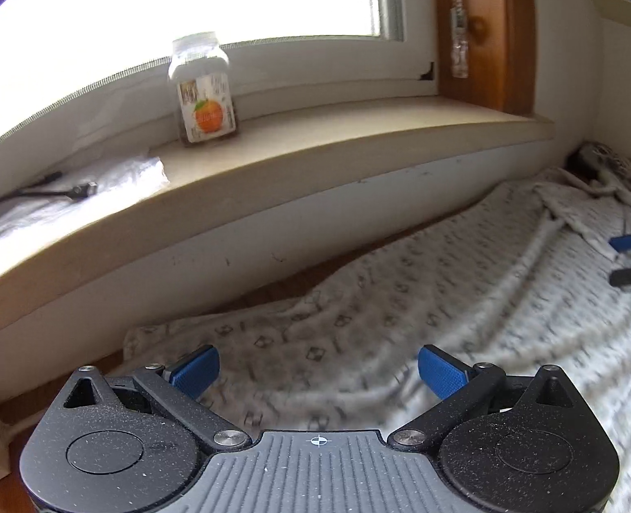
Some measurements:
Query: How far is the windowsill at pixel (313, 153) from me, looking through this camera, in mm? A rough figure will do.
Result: 161
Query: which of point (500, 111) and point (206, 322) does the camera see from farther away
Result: point (500, 111)
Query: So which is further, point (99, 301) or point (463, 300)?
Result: point (463, 300)
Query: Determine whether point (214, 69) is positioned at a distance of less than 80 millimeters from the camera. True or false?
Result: False.
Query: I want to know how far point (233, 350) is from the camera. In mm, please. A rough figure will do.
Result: 180
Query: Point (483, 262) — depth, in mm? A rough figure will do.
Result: 235
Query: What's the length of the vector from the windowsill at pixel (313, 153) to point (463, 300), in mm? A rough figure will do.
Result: 144
